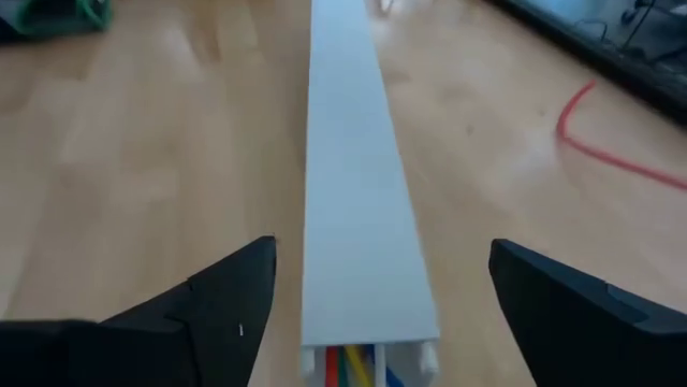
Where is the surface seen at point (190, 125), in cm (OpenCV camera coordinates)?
(-12.2, -5.5, 27.5)

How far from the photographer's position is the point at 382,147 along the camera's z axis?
16.4cm

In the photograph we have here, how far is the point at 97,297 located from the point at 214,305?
0.482ft

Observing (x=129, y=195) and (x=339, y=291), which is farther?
(x=129, y=195)

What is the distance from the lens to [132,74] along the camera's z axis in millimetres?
331

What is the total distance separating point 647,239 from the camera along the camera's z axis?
198 millimetres

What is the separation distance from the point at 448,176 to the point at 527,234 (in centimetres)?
6.0

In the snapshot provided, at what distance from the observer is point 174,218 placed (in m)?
0.209

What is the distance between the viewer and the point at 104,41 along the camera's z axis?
0.379 m

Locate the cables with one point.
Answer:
(361, 369)

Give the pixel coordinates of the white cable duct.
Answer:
[354, 161]

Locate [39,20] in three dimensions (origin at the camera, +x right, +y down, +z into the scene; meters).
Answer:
(-0.329, -0.186, 0.373)

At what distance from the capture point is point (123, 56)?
356mm

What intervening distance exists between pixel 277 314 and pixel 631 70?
14.49 inches

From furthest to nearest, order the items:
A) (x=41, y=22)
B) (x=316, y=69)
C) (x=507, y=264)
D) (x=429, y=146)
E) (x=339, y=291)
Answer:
(x=41, y=22), (x=429, y=146), (x=316, y=69), (x=339, y=291), (x=507, y=264)

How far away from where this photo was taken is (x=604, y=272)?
183 mm

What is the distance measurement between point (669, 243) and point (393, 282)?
182mm

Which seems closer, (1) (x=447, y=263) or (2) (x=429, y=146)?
(1) (x=447, y=263)

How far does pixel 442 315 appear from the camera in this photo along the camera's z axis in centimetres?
16.8
